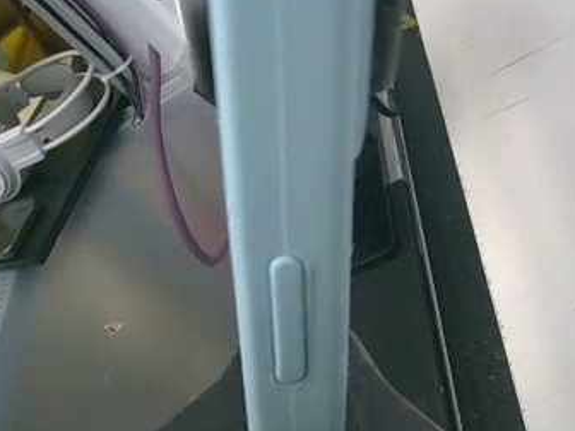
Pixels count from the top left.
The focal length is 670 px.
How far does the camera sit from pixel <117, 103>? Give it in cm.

Roughly 80.5 cm.

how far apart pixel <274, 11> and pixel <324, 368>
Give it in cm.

Roughly 4.0 cm.

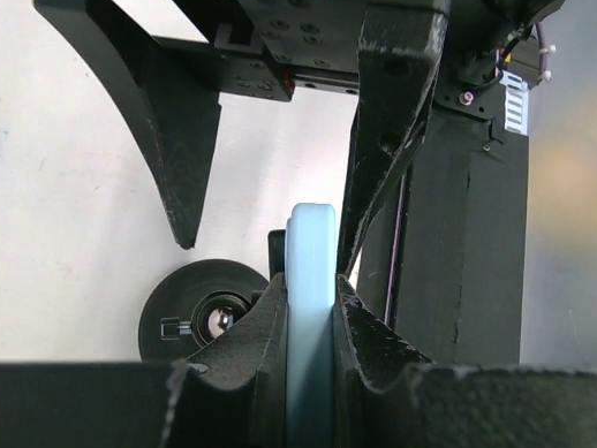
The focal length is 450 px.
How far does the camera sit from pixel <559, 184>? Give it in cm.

Roughly 47.1 cm.

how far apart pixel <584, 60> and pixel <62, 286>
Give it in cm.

Roughly 60.3 cm.

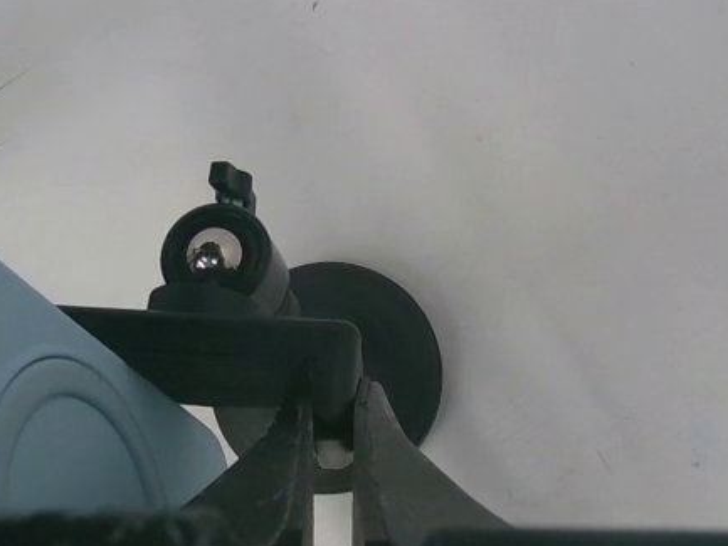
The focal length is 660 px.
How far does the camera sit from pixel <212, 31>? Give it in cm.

Roughly 41.1 cm.

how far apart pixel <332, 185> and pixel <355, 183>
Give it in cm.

Roughly 1.3 cm.

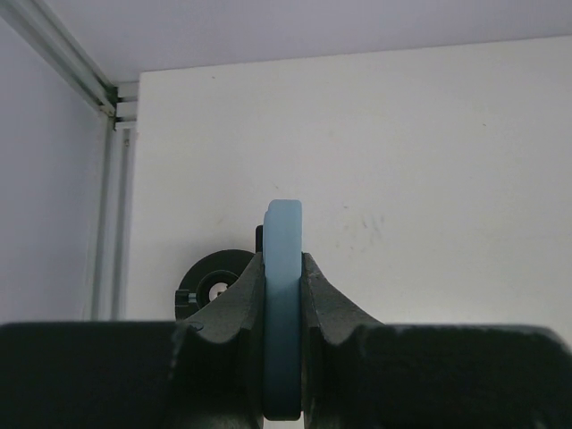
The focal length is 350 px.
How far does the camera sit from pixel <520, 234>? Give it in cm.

Roughly 37.7 cm.

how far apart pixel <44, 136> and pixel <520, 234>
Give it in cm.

Roughly 53.1 cm.

